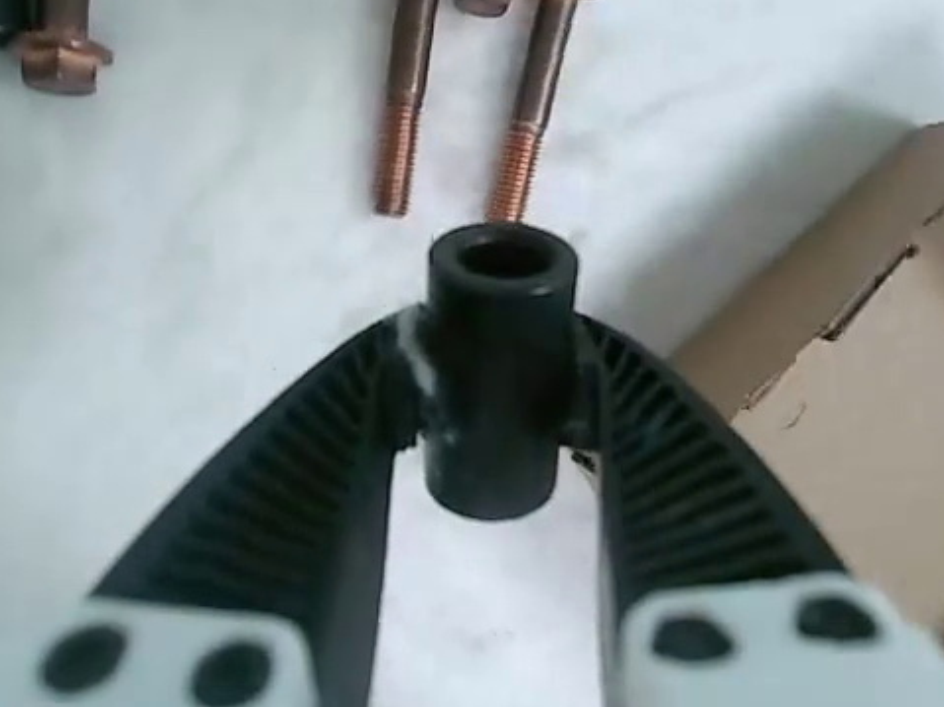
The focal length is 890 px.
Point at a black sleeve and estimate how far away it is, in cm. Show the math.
Position in the image: (497, 404)
Edges: (487, 223), (492, 520)
Span in pixels = √((492 - 487)² + (520 - 223)²) = 297 px
True span ≈ 4.1 cm
Depth = focal length · true span / span in pixels = 890 · 4.1 / 297 = 12.3 cm
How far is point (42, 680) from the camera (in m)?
0.07
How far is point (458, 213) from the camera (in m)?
0.22
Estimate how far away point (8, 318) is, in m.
0.19
